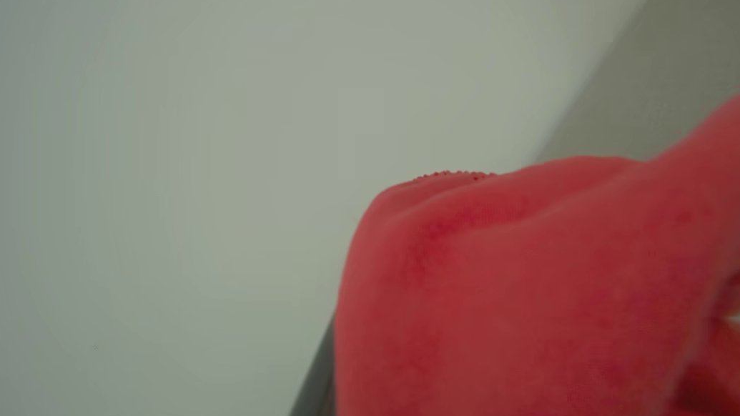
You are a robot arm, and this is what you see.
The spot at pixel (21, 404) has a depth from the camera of 11.7 in.
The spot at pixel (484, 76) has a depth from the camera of 19.0 in.
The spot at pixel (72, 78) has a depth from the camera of 10.7 in.
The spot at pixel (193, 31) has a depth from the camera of 12.0 in.
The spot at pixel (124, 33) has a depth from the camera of 11.1 in.
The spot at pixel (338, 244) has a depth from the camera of 16.8 in.
